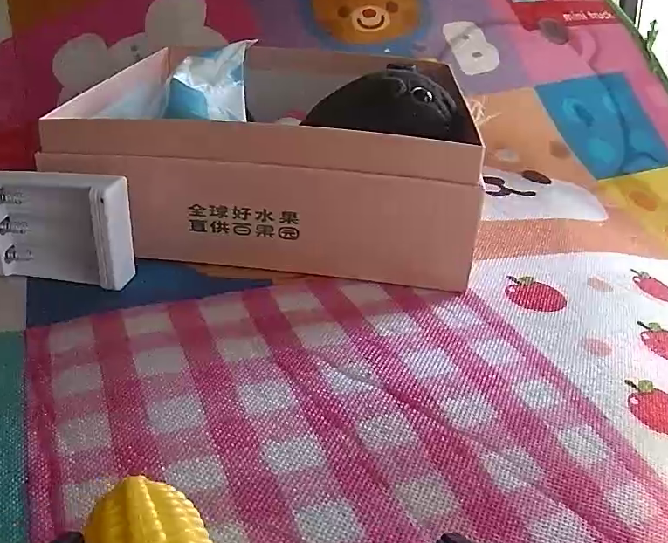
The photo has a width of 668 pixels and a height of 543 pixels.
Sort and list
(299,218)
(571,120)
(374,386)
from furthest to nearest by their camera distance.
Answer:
1. (571,120)
2. (299,218)
3. (374,386)

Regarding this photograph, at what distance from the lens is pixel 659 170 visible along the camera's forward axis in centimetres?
48.0

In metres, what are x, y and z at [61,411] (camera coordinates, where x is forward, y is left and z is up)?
(0.202, 0.092, -0.045)

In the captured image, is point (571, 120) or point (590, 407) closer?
point (590, 407)

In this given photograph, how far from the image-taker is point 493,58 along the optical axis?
0.507 metres

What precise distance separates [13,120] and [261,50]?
214 millimetres

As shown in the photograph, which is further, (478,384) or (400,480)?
(478,384)

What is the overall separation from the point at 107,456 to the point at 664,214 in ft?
1.383

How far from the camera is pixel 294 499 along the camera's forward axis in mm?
177

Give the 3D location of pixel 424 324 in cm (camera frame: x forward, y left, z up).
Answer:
(26.5, -3.7, -2.1)

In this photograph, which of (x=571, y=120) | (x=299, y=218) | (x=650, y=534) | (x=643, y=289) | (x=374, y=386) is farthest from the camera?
(x=571, y=120)

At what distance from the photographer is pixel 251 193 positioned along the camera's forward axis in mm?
277

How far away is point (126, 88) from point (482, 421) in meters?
0.284

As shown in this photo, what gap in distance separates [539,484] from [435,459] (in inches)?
1.34

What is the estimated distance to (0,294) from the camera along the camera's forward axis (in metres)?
0.266

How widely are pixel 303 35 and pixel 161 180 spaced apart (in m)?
0.272

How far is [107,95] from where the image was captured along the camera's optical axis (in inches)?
13.58

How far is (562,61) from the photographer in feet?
1.692

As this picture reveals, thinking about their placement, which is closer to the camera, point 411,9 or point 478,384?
point 478,384

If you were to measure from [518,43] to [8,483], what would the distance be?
499 mm

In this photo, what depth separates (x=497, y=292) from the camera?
0.974 feet

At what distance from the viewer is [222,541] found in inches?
6.37

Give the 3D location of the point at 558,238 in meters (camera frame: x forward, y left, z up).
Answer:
(0.363, -0.130, 0.022)
